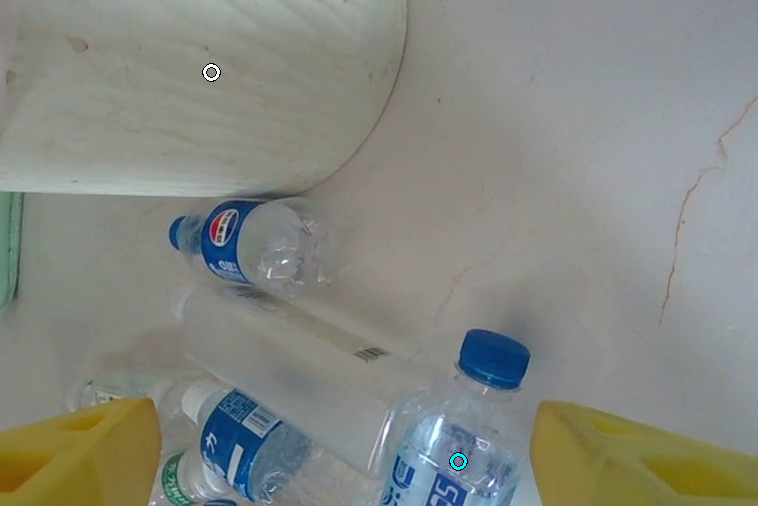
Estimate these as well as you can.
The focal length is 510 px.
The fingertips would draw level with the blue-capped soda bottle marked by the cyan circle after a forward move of 101 mm.
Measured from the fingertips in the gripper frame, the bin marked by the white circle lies 56 mm to the left, 39 mm up and 155 mm forward.
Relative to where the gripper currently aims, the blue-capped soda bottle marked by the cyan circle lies 55 mm to the right and 131 mm down.
